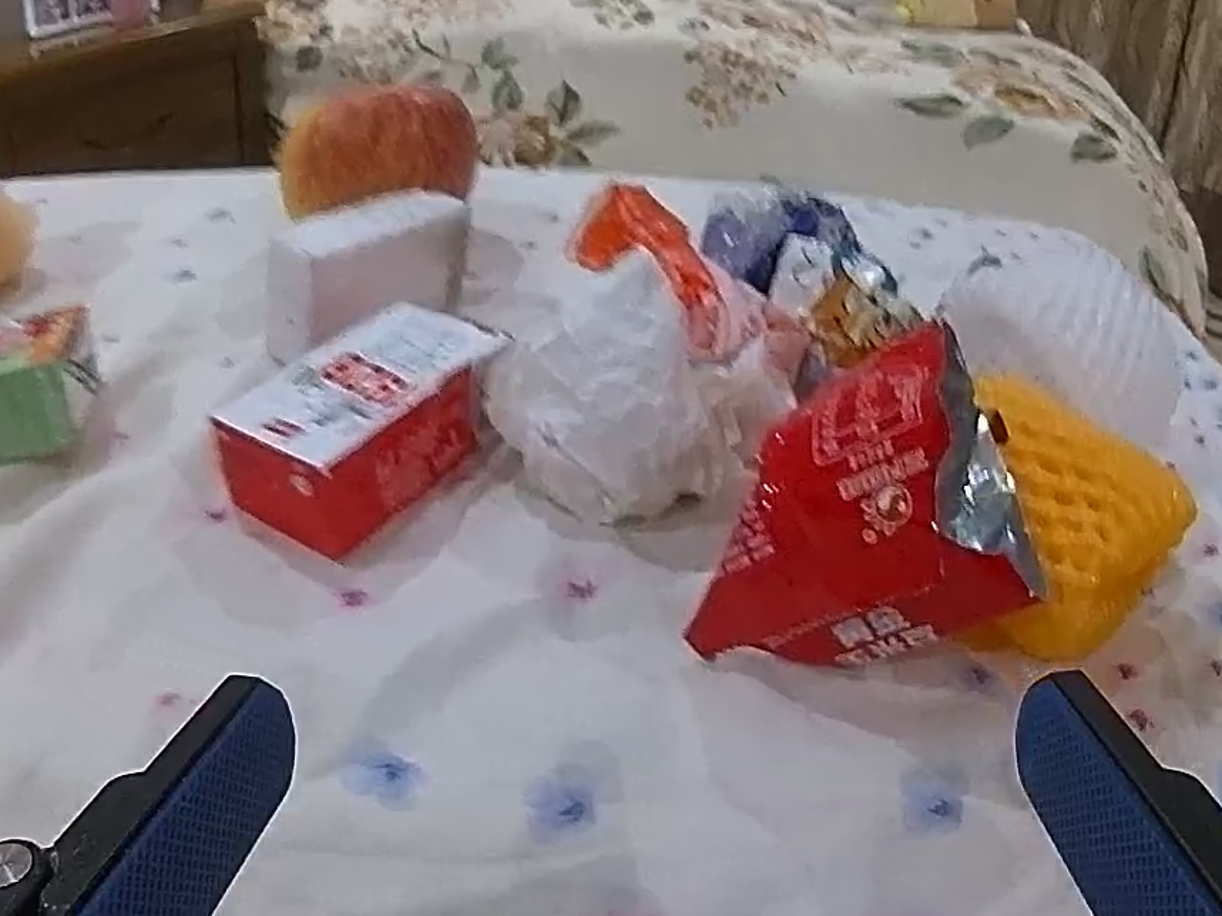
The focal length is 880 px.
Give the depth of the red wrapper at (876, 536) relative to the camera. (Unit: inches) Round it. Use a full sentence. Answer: Judging by eye, the red wrapper at (876, 536) is 7 inches from the camera.
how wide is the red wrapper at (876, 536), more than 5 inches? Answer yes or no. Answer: No
